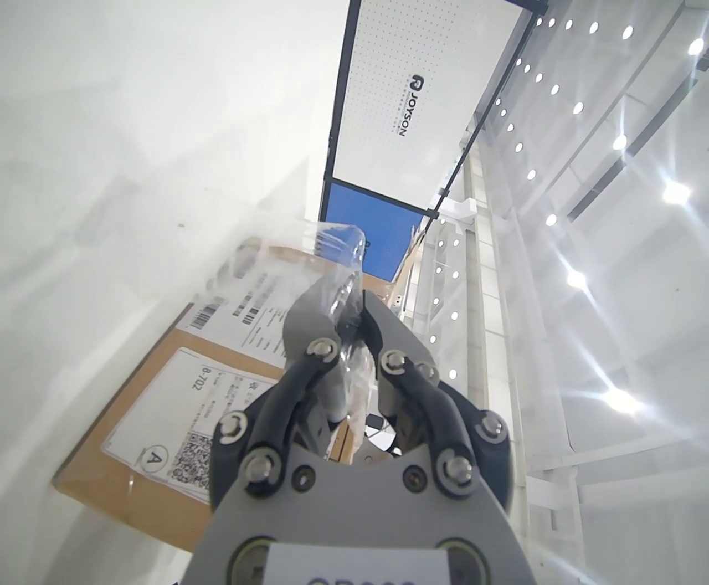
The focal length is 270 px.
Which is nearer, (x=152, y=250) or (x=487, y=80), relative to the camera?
(x=152, y=250)

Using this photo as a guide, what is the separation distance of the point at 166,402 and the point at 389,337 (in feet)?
0.51

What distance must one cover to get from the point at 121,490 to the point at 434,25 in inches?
90.52

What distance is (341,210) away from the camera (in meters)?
2.64

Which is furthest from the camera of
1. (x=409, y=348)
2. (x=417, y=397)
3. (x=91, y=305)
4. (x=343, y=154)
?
(x=343, y=154)

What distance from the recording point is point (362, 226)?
2.72m

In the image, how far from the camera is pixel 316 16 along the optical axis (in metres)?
0.24

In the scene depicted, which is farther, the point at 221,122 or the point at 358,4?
the point at 358,4

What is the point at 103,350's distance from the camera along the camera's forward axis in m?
0.14

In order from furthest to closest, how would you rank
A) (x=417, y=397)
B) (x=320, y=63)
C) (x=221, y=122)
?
(x=320, y=63), (x=221, y=122), (x=417, y=397)

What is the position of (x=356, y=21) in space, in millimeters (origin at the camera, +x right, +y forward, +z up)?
(-40, 1595, 1733)

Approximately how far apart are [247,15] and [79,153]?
14.0cm

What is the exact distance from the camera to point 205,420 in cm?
16.2

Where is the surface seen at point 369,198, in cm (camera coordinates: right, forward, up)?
(7.1, 247.4, 88.5)

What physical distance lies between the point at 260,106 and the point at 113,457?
0.863 ft

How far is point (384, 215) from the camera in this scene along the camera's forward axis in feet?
8.42

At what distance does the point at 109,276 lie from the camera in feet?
0.44

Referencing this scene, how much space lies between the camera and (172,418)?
15.9cm

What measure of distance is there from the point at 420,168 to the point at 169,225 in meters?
2.31

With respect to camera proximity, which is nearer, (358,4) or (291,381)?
(291,381)

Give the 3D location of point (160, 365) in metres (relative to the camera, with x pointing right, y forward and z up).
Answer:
(-0.139, 0.176, -0.050)

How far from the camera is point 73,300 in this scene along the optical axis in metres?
0.12

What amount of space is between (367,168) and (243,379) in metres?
2.38
